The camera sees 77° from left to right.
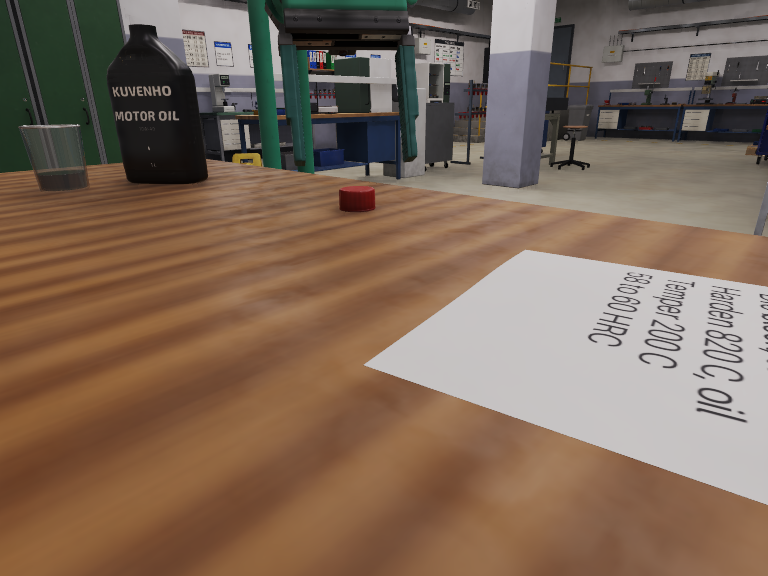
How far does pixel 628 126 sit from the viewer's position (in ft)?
43.464

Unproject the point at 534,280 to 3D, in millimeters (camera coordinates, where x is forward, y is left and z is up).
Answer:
(304, -95, 5)

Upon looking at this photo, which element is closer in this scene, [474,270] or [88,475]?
[88,475]

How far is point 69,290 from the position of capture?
0.987 feet

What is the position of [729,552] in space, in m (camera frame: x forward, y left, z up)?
(0.121, -0.087, -0.067)

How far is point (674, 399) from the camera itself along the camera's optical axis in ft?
0.599

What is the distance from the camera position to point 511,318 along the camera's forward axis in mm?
253

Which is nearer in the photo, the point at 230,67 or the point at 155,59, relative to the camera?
the point at 155,59

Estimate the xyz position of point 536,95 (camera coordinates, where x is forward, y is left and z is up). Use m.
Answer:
(5.479, -1.742, 2.198)

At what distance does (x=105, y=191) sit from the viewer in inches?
25.80

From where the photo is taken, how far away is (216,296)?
288 mm

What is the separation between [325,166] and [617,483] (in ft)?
19.536

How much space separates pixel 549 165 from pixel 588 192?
2.548 meters

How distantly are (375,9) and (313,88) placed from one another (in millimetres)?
10102

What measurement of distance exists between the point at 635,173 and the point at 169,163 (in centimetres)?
736.7

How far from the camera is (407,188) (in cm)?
64.9

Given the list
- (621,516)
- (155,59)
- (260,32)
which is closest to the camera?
(621,516)

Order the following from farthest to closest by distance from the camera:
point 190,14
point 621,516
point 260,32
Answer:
point 190,14
point 260,32
point 621,516

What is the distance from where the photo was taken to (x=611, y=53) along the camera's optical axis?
12938 mm

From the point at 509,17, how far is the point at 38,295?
597.8 centimetres

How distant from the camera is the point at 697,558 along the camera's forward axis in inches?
4.71
